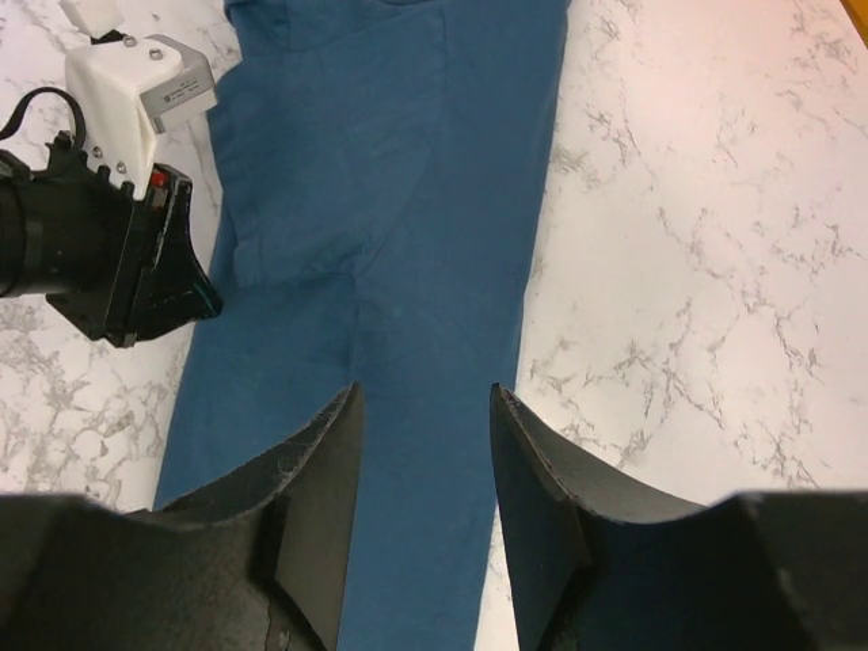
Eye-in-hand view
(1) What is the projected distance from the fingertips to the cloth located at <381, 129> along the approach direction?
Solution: 30.2 centimetres
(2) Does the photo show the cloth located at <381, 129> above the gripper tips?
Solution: Yes
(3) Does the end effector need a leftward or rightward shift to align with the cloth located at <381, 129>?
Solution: Left
